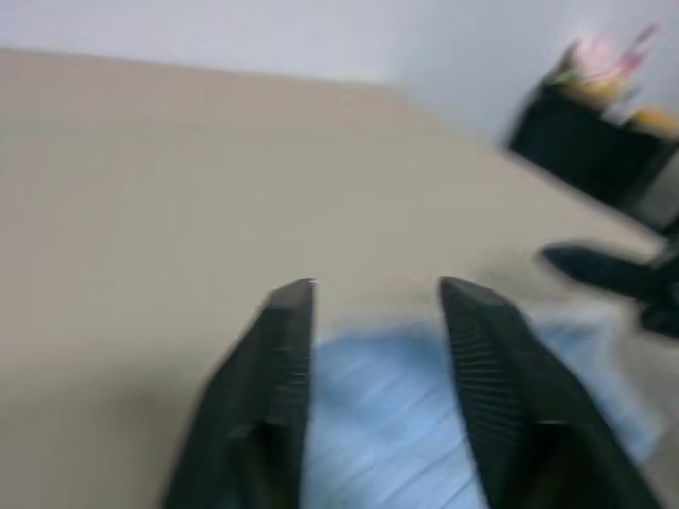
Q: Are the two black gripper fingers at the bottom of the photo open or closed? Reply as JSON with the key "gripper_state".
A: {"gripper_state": "open"}
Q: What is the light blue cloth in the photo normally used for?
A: A cloth like that is normally used for wiping or drying things.
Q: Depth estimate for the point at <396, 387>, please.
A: ~20.6 cm
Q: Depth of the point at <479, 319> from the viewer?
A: ~7.9 cm
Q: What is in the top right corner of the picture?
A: It is a dark container with some colourful items in it.
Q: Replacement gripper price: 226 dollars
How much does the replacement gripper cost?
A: 226 dollars
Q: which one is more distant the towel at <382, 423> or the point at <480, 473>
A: the towel at <382, 423>
